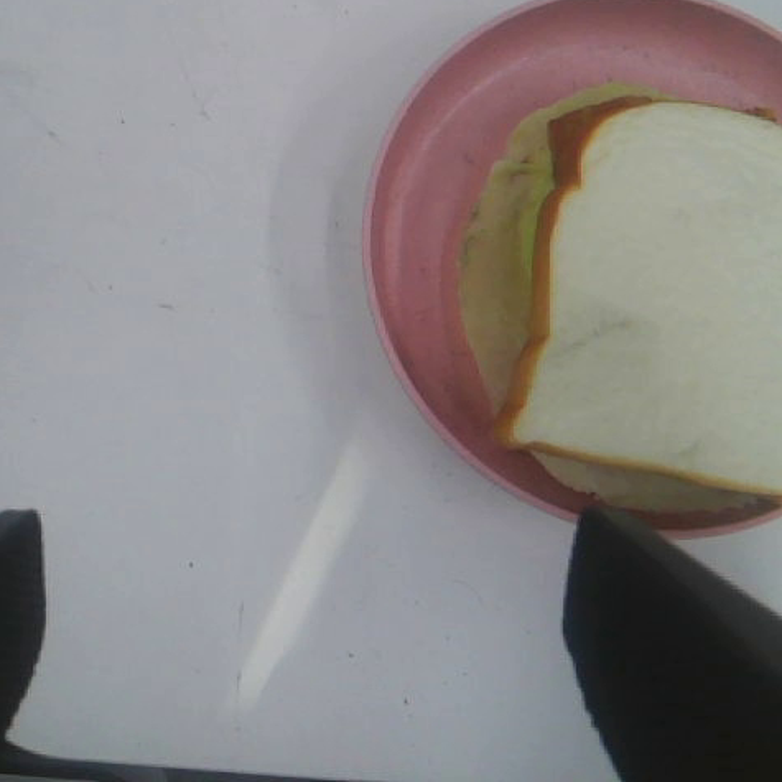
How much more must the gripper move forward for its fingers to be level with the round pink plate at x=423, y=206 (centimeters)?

approx. 22.8 cm

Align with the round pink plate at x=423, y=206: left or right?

right

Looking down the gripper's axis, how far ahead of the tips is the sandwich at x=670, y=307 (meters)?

approx. 0.166 m

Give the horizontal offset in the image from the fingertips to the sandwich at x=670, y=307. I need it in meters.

0.126 m to the right

